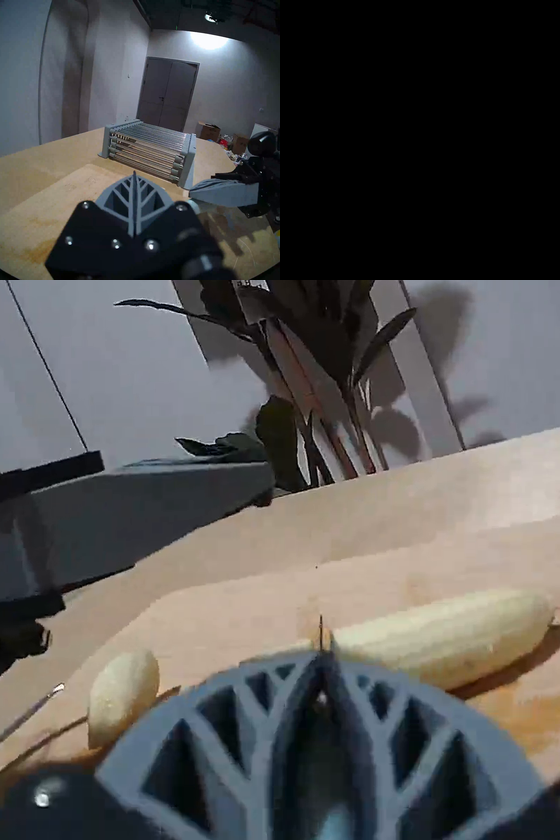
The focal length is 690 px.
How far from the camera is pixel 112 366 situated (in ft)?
7.07

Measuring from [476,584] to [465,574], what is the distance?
1.3 cm

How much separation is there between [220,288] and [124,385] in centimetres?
88.2

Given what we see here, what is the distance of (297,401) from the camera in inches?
60.41

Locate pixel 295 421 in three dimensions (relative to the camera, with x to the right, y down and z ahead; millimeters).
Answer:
(27, -270, 1354)

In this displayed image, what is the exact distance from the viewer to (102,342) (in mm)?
2125

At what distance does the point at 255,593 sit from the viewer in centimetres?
37.3

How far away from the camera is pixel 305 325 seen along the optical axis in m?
1.41

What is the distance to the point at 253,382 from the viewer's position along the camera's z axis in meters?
1.69

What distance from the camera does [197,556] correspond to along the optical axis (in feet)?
1.80

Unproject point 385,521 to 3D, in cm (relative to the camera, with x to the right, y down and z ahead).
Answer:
(6.7, -2.2, 43.6)

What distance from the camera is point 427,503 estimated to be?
432 mm

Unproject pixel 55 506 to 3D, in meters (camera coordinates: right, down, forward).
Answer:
(-0.058, -0.013, 0.176)

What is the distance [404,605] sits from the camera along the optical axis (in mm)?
290
